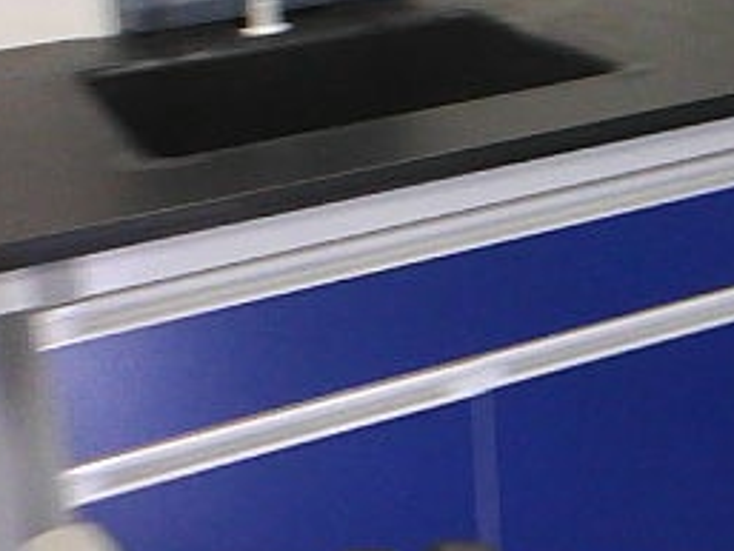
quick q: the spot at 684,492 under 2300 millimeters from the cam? yep
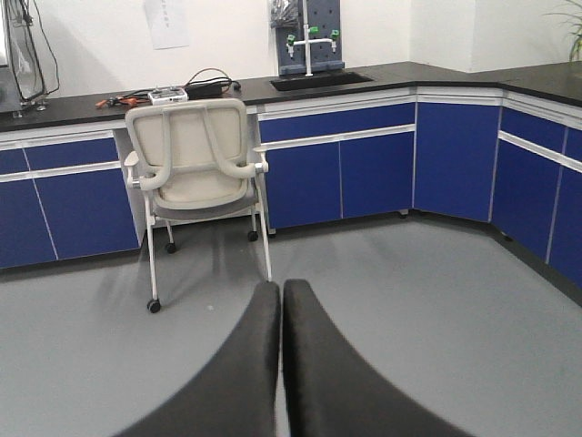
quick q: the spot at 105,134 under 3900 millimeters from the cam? yep
